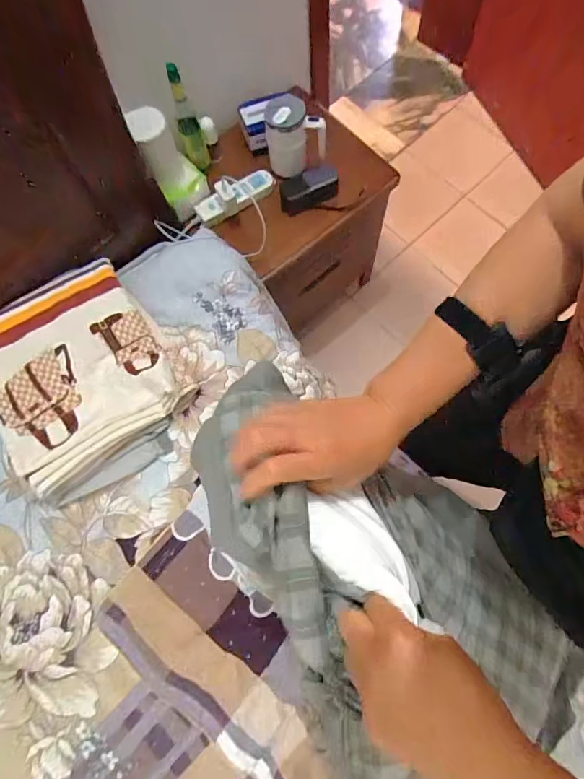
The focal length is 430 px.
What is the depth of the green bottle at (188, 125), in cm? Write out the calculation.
Edge pixels: (168, 62), (203, 172)
Real span ≈ 24.4 cm
Span in pixels = √((203 - 168)² + (172 - 62)²) = 115 px
Depth = focal length × real span / span in pixels = 430 × 24.4 / 115 = 91.2 cm
